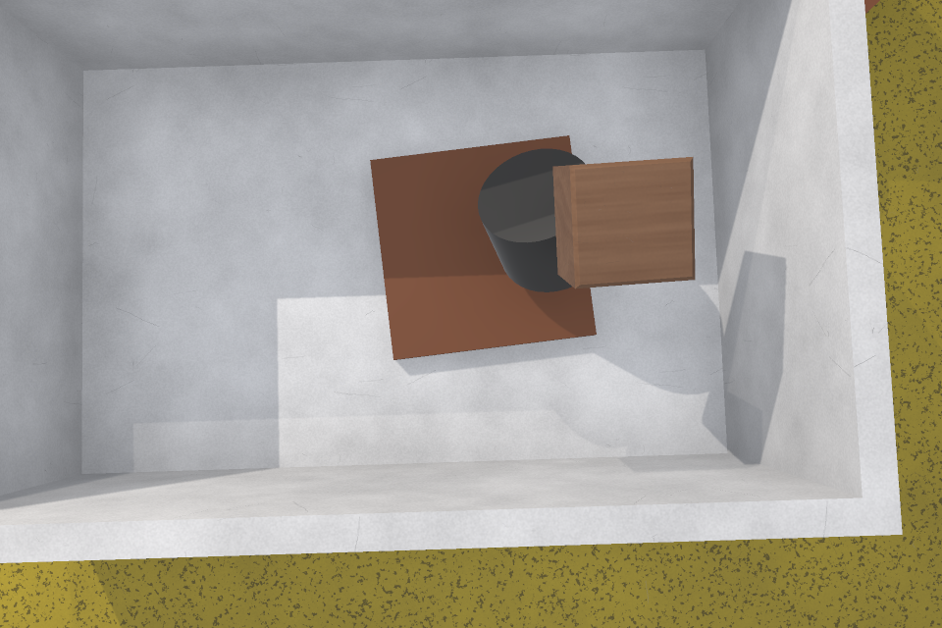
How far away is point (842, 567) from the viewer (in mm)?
334

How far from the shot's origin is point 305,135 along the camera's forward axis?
34.6 centimetres

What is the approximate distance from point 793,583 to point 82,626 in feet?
1.004

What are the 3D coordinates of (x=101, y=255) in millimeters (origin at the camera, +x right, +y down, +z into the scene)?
(-163, -26, 343)

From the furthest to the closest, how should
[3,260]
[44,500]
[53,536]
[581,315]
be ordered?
[581,315], [3,260], [44,500], [53,536]

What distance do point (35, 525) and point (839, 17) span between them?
27.4 cm

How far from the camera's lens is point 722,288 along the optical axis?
33.4 cm

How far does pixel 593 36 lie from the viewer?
0.330m

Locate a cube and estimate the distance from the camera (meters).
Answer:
(625, 222), 0.243 meters

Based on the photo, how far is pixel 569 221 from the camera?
24.8 centimetres

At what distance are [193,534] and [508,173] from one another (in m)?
0.172

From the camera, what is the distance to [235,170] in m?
0.345

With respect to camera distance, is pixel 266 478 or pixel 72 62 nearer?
pixel 266 478

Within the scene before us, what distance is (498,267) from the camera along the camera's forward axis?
0.334m

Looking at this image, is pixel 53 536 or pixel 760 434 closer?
pixel 53 536

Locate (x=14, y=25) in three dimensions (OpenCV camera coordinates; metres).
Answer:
(-0.174, -0.110, 0.296)

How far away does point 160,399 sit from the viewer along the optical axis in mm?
338

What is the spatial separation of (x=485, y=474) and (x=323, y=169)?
153 millimetres
